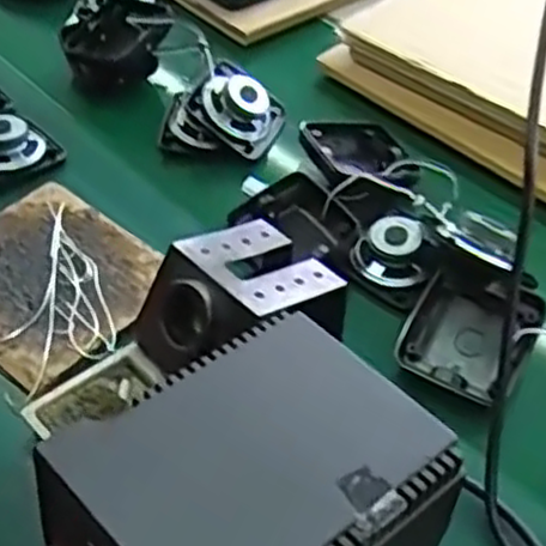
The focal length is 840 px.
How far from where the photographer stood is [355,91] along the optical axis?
679 millimetres

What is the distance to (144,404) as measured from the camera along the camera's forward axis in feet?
1.12

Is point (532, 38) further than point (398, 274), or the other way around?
point (532, 38)

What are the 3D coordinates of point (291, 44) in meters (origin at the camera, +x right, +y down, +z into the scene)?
(0.015, -0.192, 0.719)

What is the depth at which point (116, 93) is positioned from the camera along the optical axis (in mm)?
671

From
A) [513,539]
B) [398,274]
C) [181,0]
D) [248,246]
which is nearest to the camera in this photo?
[513,539]

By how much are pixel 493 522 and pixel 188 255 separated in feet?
0.65

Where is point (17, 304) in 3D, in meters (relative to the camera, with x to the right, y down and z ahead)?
(-0.149, 0.018, 0.488)

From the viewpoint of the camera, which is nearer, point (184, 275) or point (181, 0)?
point (184, 275)

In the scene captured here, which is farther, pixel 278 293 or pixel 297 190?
pixel 297 190

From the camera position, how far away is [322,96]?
67.0cm

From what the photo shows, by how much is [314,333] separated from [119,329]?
14.4cm

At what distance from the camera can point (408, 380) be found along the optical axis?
0.49 meters

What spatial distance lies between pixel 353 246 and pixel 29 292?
198 mm

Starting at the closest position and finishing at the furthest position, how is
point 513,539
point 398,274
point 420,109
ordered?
point 513,539
point 398,274
point 420,109

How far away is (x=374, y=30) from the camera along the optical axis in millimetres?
679

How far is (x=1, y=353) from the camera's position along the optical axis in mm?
462

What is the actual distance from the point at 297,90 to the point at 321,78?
0.099ft

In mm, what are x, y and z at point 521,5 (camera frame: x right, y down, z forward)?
(201, -216, 697)

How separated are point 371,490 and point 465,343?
186 mm

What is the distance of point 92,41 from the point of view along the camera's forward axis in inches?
26.72

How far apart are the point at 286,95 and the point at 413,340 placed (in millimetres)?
260

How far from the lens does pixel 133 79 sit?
66.7 centimetres
